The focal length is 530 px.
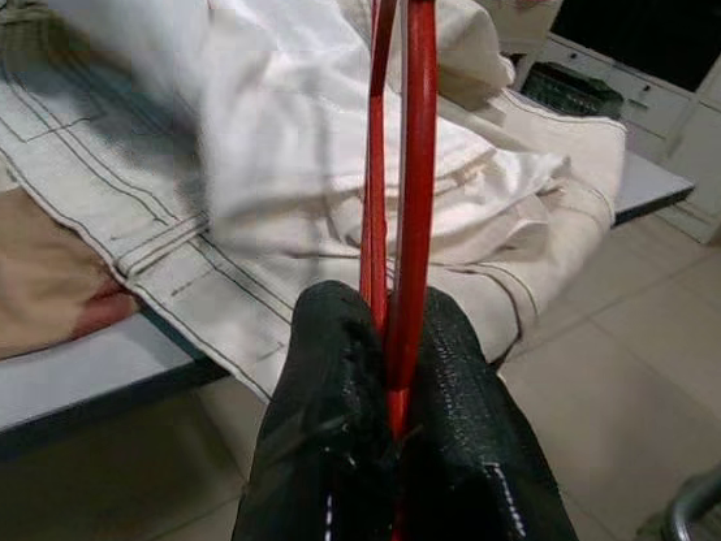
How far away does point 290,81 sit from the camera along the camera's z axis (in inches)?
11.67

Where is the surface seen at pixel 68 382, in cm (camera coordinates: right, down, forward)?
(-10.2, 3.9, 17.9)

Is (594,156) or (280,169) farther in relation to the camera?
(594,156)

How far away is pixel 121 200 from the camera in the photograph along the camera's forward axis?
0.225 metres

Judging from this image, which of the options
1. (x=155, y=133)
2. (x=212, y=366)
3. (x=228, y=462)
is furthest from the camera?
(x=228, y=462)

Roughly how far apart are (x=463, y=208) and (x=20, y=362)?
22.9cm

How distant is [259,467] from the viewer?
61mm

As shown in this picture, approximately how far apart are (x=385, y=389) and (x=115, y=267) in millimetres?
174

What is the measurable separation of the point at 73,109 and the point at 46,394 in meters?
0.165

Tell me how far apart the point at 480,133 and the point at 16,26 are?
0.987 feet

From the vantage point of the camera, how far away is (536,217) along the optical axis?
12.23 inches

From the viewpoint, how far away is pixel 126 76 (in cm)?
30.2

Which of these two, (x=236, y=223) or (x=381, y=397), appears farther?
(x=236, y=223)

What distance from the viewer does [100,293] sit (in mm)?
204

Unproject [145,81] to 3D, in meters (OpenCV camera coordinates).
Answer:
(-0.115, -0.100, 0.276)

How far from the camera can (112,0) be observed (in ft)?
0.828

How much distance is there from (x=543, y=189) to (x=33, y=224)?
283 millimetres

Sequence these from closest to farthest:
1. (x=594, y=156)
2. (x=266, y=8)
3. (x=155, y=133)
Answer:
(x=155, y=133)
(x=266, y=8)
(x=594, y=156)

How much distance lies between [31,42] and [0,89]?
0.043 m

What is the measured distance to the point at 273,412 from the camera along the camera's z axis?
0.211ft

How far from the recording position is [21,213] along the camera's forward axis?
0.707 ft

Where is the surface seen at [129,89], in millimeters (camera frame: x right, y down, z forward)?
(-132, -104, 297)
